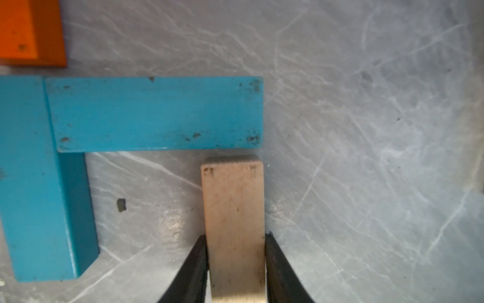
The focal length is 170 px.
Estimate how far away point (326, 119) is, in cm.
9.3
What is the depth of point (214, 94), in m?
0.073
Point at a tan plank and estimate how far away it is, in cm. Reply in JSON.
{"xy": [232, 176], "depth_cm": 7.9}
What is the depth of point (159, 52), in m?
0.083
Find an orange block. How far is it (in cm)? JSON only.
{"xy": [42, 40], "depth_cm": 7.0}
